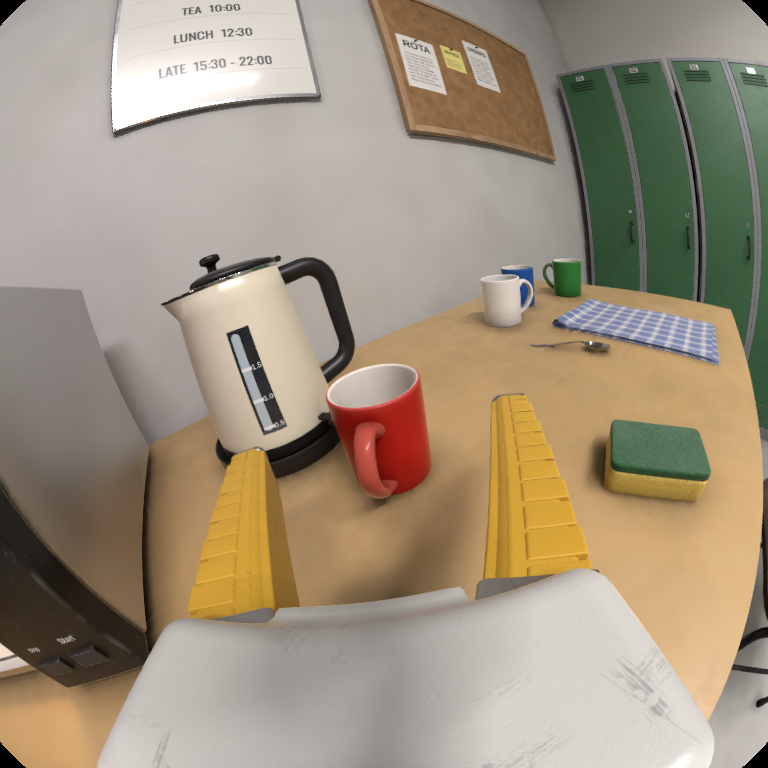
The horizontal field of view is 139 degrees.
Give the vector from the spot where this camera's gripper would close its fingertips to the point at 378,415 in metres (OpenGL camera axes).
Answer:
(-0.002, 0.011, -0.063)

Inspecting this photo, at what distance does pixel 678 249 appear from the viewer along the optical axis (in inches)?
35.89

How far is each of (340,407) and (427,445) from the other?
3.44 inches

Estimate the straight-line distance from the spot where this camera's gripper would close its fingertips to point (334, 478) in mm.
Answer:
161

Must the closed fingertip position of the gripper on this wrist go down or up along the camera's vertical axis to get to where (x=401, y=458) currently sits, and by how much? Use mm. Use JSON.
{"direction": "down", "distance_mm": 26}

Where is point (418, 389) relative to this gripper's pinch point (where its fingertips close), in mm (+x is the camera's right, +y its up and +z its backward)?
(29, 29, -80)

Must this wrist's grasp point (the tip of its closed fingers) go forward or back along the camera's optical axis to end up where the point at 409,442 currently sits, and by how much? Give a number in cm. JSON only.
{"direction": "forward", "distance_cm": 8.2}

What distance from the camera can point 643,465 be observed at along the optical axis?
18.0 cm

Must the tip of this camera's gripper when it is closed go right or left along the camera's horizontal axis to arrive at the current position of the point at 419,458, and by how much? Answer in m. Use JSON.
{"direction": "right", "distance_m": 0.032}

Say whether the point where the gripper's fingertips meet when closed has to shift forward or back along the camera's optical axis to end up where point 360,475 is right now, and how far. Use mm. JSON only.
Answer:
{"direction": "forward", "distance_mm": 44}

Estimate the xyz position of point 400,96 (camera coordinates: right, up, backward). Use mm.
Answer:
(42, 740, -577)

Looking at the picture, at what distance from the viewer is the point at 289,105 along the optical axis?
464 millimetres

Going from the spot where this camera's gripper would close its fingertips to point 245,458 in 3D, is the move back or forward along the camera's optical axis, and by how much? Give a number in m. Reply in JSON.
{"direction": "back", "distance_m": 0.020}

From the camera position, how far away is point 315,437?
342 millimetres

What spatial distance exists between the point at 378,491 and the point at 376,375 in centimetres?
11.6

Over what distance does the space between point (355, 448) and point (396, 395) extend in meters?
0.100

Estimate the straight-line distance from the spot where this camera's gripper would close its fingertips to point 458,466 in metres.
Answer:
0.147

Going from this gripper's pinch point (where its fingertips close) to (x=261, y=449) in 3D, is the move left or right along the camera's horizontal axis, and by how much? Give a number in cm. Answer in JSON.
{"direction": "left", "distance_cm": 6.4}

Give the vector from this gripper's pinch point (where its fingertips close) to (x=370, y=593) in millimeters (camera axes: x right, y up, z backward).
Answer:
(-7, -111, -20)

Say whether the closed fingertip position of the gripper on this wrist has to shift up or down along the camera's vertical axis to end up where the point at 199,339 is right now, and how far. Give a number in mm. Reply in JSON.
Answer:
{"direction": "up", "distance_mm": 78}
